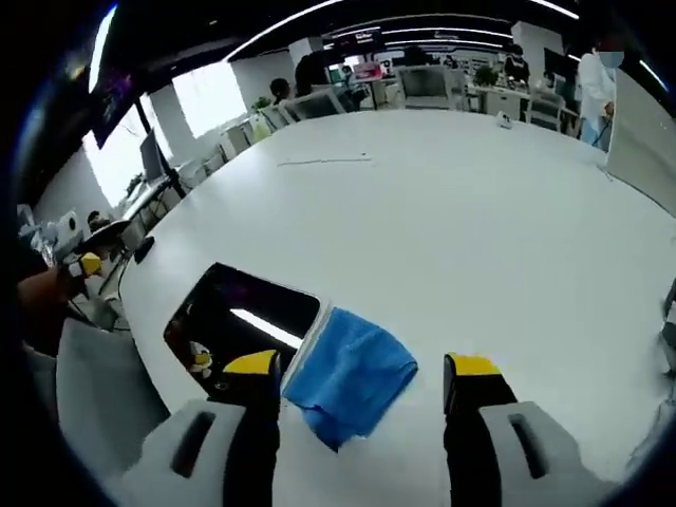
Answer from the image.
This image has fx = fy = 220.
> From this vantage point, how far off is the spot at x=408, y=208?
It's about 32.6 centimeters away.
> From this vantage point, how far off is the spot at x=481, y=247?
It's about 24.6 centimeters away.
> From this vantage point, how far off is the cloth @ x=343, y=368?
It's about 16.5 centimeters away.
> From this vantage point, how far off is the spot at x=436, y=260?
It's about 24.7 centimeters away.
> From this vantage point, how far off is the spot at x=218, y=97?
It's about 338.4 centimeters away.
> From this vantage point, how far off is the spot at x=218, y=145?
It's about 391.2 centimeters away.
